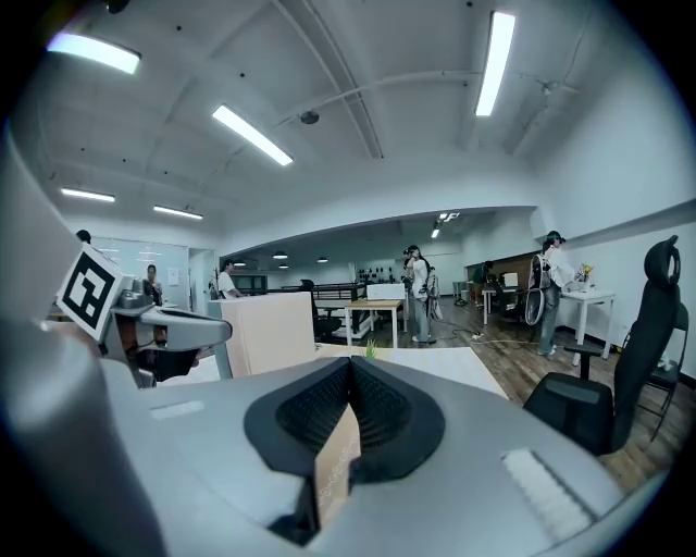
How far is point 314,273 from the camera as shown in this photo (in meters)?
5.525

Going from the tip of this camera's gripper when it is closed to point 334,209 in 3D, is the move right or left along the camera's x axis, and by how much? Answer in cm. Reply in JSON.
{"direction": "left", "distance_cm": 32.0}

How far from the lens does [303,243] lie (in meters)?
5.523

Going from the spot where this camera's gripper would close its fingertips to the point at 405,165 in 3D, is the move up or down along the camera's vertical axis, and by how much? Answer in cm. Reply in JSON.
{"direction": "up", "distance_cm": 201.3}

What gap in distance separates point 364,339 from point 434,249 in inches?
160.30

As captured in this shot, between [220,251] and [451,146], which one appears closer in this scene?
[451,146]

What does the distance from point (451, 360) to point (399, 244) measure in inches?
197.51

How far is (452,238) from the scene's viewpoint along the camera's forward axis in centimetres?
499.3

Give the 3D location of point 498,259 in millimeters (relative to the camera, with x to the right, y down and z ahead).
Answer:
(3882, -450, 3481)

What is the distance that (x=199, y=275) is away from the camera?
4.231m

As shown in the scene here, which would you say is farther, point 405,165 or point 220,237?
point 220,237

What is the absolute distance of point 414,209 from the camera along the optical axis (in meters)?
2.499

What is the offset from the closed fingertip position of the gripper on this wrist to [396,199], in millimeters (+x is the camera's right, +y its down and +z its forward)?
(772, -1364, 2498)

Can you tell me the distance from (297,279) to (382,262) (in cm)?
296.2

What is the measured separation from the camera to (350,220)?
9.509ft

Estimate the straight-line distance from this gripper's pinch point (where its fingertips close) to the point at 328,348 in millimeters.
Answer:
773

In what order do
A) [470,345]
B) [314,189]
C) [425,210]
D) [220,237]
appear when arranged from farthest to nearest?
[220,237] → [314,189] → [425,210] → [470,345]

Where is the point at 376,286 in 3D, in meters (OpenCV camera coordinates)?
(0.406, 0.163, 2.612)

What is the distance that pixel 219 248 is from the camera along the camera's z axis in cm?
443.0

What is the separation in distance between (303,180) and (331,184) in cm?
73.1

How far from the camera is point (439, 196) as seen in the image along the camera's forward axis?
234.4 centimetres

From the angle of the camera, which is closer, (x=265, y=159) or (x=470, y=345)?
(x=470, y=345)

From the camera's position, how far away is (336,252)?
5.457 metres

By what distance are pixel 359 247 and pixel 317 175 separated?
2.865 m

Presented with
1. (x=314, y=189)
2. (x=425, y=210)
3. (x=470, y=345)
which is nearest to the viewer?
(x=470, y=345)

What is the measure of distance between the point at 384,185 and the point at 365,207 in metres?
0.514

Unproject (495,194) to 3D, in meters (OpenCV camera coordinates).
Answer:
(2.326, -1.333, 1.988)
